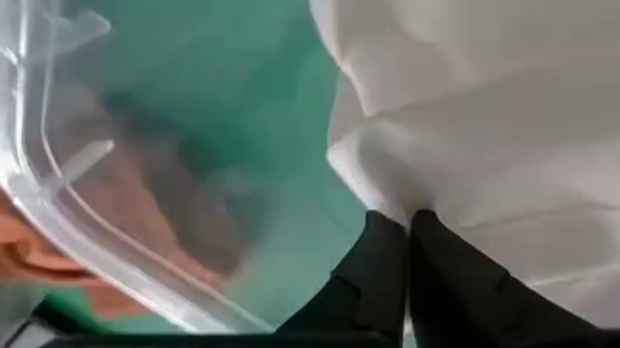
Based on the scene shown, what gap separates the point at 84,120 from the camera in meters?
0.297

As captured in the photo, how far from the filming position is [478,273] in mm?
74

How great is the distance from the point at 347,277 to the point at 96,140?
0.263 meters

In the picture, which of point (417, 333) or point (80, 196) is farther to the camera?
point (80, 196)

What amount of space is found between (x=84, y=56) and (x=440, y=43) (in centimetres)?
21.9

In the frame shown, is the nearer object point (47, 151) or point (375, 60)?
point (375, 60)

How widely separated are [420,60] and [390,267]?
79 mm

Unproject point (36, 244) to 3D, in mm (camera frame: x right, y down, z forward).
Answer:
(-163, 42, 315)

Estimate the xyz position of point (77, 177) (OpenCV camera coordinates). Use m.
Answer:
(-0.129, 0.002, 0.291)

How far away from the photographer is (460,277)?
72 mm

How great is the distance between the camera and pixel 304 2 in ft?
0.738

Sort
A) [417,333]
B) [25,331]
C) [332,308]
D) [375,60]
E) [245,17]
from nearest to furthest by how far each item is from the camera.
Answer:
[332,308] → [417,333] → [375,60] → [245,17] → [25,331]

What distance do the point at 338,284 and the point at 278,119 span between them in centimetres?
21.3

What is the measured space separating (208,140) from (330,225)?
0.093 meters

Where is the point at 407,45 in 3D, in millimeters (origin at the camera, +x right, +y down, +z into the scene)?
(28, -37, 139)

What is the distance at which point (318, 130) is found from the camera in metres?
0.275

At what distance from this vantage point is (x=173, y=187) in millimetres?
319

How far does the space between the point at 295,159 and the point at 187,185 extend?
7.4 centimetres

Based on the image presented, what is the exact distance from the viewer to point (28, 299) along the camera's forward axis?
40.5cm

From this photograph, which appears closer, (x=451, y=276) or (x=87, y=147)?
(x=451, y=276)

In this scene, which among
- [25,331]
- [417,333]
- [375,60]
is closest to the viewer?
[417,333]

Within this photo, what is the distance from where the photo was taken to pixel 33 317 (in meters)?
0.416

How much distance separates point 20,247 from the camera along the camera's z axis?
328 millimetres
